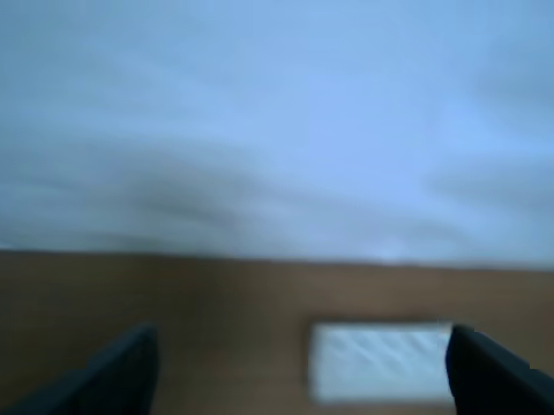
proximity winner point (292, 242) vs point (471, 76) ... Point (471, 76)
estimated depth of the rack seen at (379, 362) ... 38 centimetres
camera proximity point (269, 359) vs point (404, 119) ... Point (404, 119)
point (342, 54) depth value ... 33 centimetres
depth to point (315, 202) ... 48 centimetres
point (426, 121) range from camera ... 38 centimetres
